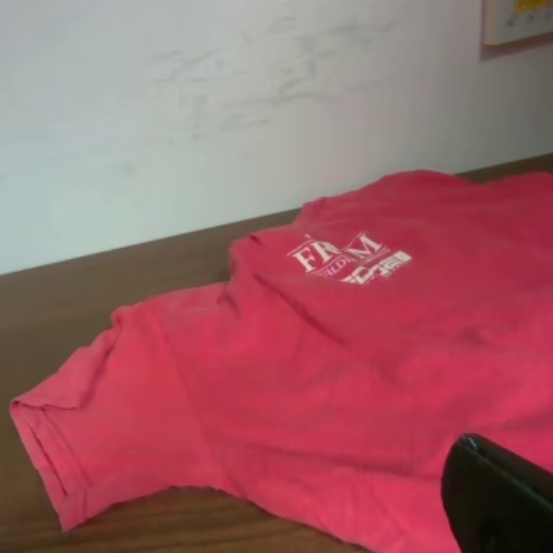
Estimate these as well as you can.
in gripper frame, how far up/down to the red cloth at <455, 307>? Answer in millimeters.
down 110 millimeters
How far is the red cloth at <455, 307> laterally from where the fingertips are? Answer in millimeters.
right 183 millimeters
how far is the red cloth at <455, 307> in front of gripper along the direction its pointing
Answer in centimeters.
27 centimeters
